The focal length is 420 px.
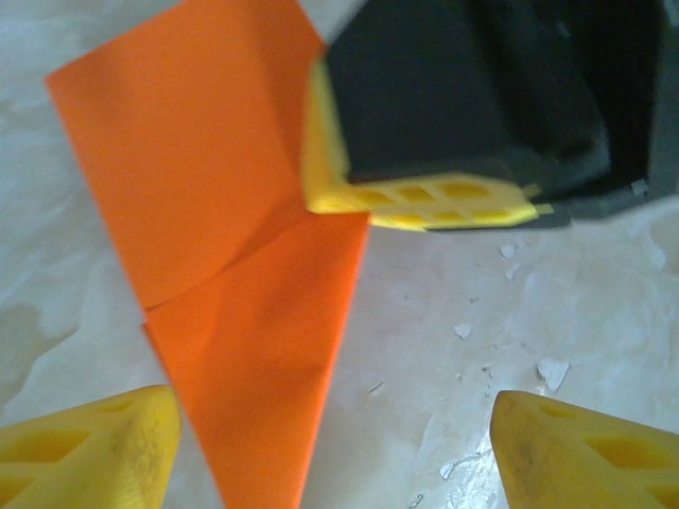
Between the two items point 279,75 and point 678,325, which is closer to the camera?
point 279,75

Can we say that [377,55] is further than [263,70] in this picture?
No

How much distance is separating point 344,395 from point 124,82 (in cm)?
14.3

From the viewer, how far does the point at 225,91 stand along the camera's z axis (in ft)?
0.47

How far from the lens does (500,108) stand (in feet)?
0.24

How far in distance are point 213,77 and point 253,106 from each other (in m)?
0.02

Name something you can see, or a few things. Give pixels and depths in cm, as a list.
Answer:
- paper (222,245): 13.7 cm

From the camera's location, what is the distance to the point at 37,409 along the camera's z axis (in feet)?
0.48

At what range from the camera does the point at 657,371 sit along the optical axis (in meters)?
0.19

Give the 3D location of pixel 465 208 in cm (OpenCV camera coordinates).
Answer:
(3.2, -1.2, 10.1)

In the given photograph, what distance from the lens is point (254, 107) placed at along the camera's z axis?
0.14 m

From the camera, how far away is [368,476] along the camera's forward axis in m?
0.15

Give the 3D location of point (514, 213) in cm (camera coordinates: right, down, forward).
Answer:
(4.4, -1.1, 10.0)

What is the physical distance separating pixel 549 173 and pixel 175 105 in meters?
0.12

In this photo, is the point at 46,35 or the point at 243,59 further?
the point at 46,35

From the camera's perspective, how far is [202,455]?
0.485 feet

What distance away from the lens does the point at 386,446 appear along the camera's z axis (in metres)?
0.16

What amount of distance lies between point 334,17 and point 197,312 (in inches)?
7.55
